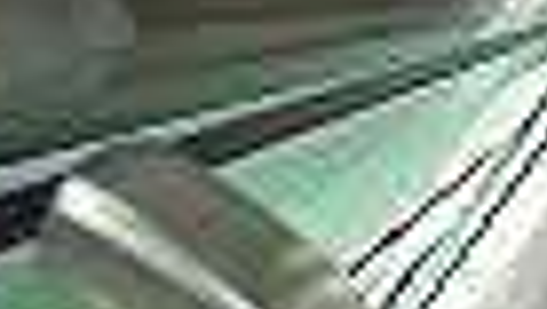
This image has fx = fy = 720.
Which one's further back, the surface at (186, 249) or the surface at (122, 43)?
[A] the surface at (122, 43)
[B] the surface at (186, 249)
-> [A]
Compute the depth of the surface at (138, 233) in camera coordinates.
[A] 21.4cm
[B] 46.5cm
[C] 9.9cm
-> [C]
What's the depth to the surface at (281, 241)?
[A] 19.7cm
[B] 37.9cm
[C] 5.3cm
[D] 10.2cm
-> [D]
Could you estimate how far the surface at (91, 305) is from the camera?
[A] 10.4cm
[B] 5.5cm
-> [A]
How far away does the surface at (344, 289) sit from the point where this was shot?
[A] 6.6cm
[B] 4.2cm
[C] 10.2cm
-> [C]
camera to the surface at (51, 241) distance pls
[A] 17.0cm
[B] 10.5cm
-> [B]
